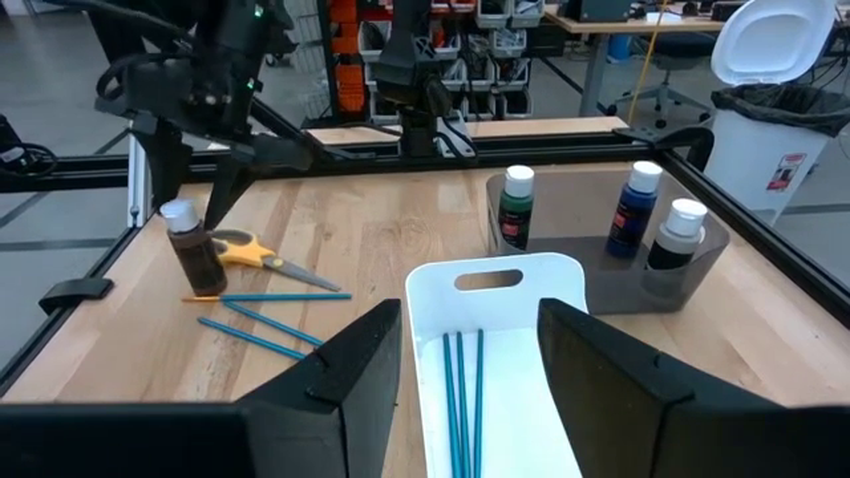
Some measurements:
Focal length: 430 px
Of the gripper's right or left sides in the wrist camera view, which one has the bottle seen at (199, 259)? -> Left.
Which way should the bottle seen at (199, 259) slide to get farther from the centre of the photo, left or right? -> Left.
